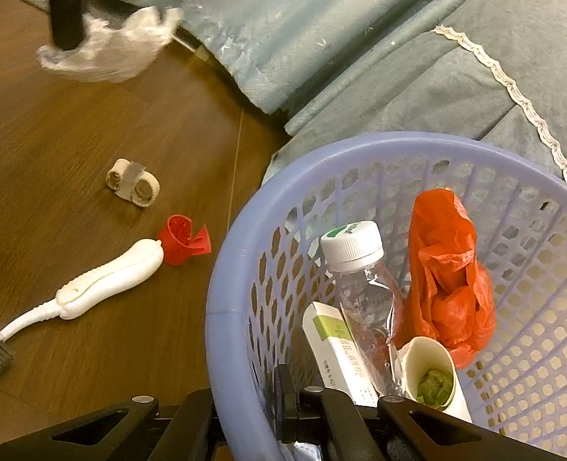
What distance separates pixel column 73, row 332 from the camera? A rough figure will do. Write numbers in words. twenty centimetres
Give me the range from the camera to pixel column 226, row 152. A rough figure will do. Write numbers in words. fifty-one centimetres
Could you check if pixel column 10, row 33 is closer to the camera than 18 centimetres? no
